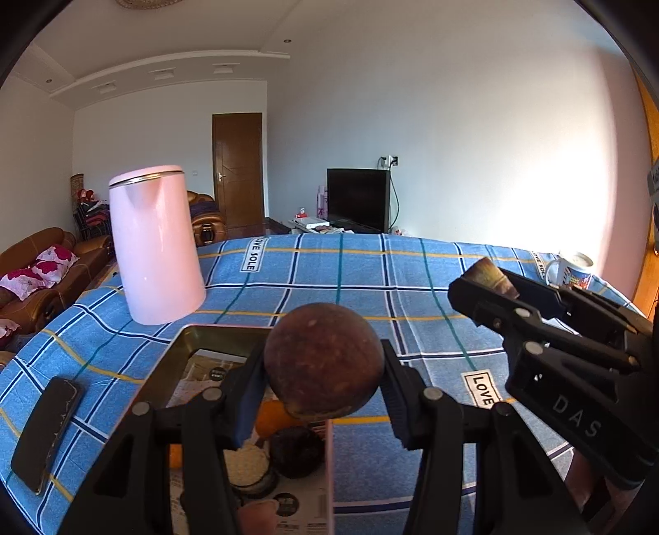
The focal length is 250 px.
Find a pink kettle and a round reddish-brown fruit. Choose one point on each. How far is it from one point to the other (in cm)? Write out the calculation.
Pink kettle: pixel (149, 208), depth ≈ 25.2 cm
Round reddish-brown fruit: pixel (323, 357), depth ≈ 8.2 cm
Gap across the image ≈ 24.6 cm
Depth gap = 25.2 − 8.2 = 17.0 cm
Total distance = √(gap across the image² + depth gap²) = √(24.6² + 17.0²) = 29.9 cm
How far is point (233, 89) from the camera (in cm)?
316.1
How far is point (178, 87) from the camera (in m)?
2.675
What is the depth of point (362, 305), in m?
0.357
